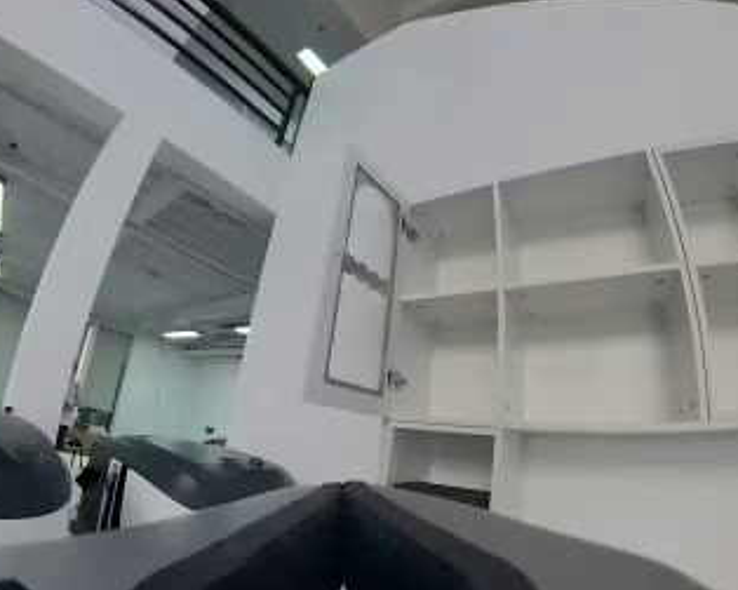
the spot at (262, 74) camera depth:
2.28 m
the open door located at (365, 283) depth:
0.85 m
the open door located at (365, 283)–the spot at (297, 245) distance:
1.01 m
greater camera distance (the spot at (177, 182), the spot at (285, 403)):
the spot at (177, 182)
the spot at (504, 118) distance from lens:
1.32 m
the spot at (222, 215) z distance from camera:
2.43 m
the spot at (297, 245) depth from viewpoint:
1.78 m
